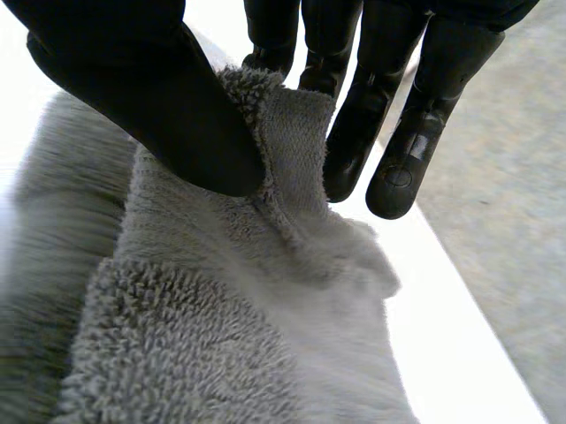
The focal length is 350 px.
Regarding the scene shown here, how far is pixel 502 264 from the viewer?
1.795ft

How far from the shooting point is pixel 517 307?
0.523 metres

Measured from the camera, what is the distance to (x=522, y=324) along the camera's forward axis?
1.687 ft

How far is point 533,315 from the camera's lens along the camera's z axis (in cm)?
51.0

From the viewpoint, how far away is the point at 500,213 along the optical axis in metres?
0.560

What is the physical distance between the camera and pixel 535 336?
50.5cm

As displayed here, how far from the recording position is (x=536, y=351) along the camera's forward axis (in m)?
0.496

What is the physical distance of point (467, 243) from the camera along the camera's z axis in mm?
580
